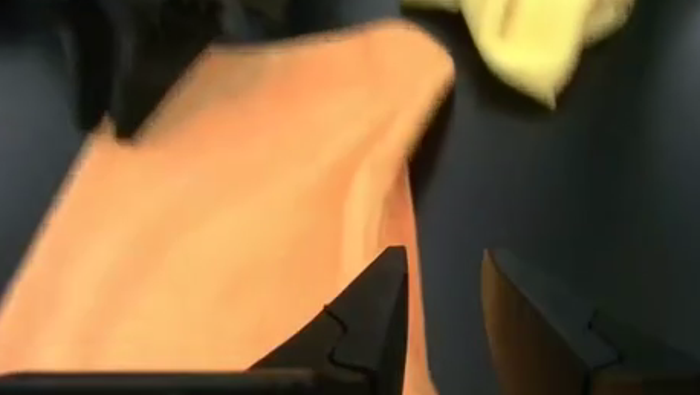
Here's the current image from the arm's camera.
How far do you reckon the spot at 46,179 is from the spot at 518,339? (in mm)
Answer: About 287 mm.
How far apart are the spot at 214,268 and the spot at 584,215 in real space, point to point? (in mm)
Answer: About 171 mm.
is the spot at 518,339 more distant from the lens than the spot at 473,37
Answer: No.
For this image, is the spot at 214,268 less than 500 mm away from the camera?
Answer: Yes.
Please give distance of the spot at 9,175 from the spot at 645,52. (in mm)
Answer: About 381 mm.
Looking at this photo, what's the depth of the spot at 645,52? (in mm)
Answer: About 285 mm.
